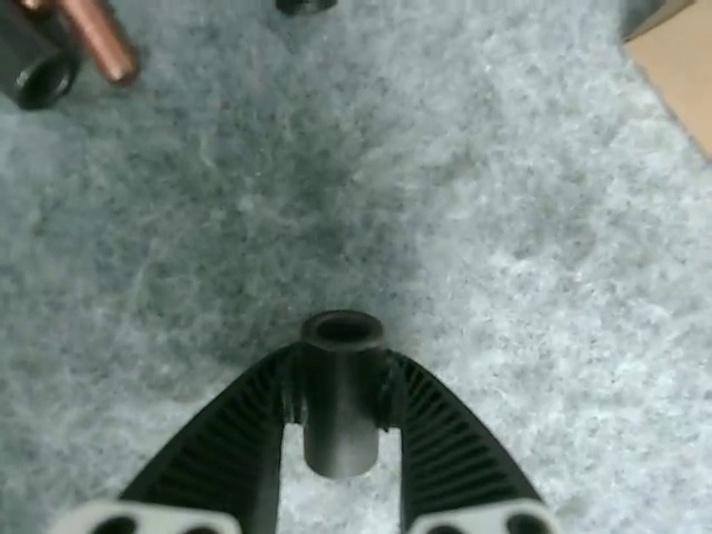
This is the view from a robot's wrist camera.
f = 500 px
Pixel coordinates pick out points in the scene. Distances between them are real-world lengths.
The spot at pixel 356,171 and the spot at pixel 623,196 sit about 8.3 cm from each other.
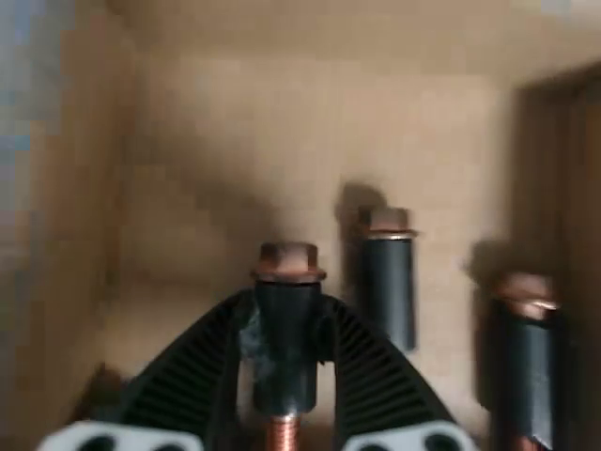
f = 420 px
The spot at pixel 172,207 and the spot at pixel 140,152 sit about 2.3 cm from each other.
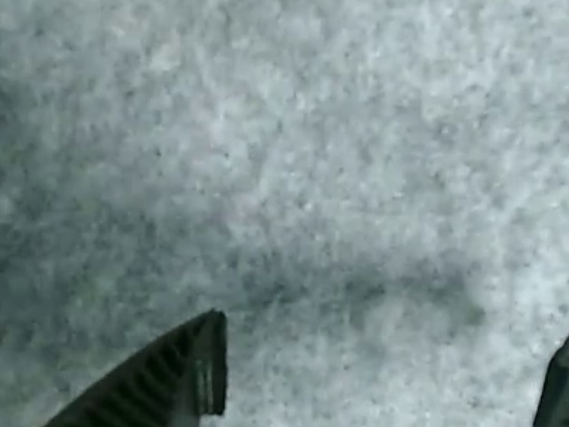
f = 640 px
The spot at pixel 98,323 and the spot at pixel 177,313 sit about 1.7 cm from each other.
